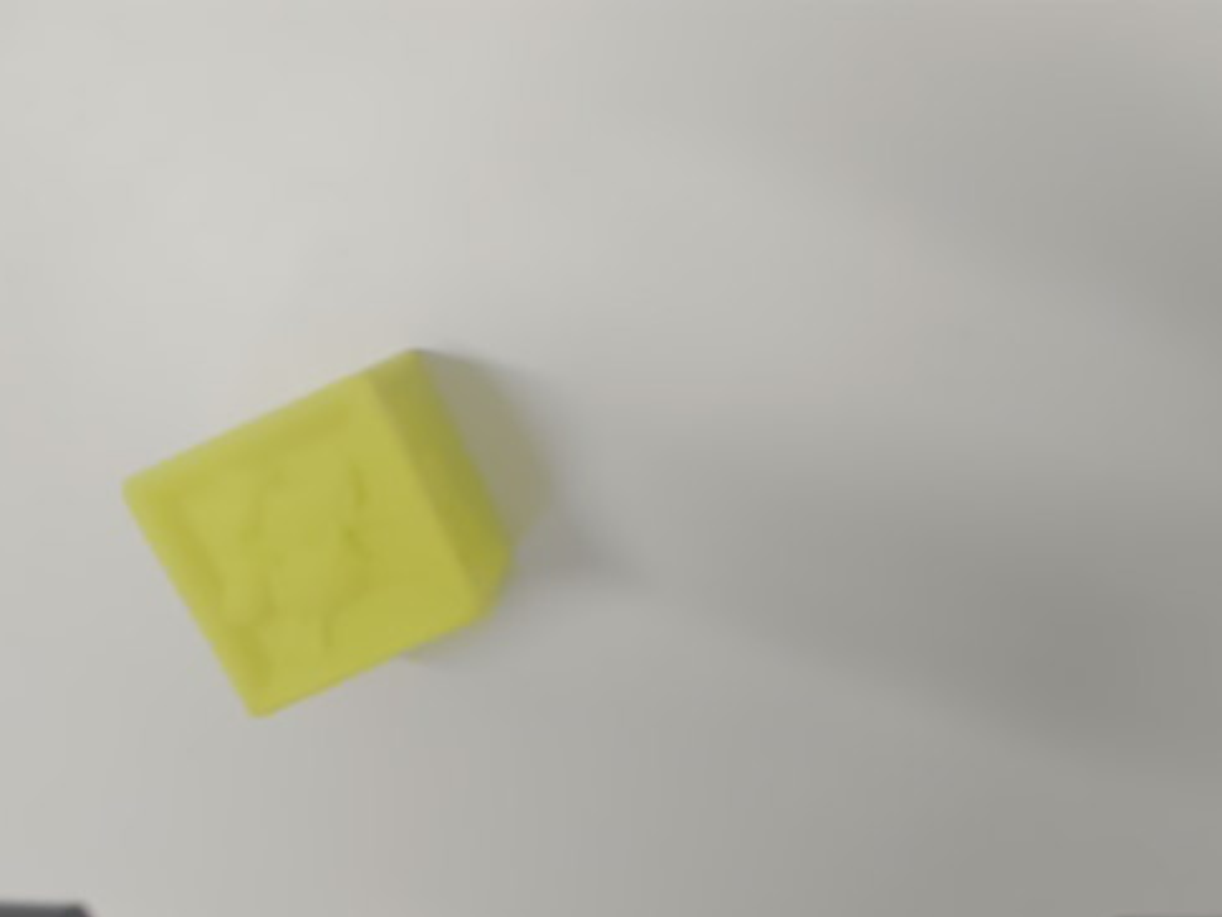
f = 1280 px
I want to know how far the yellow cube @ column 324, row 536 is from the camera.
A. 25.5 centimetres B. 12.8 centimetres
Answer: A. 25.5 centimetres
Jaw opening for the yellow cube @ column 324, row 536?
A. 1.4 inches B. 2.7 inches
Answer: B. 2.7 inches
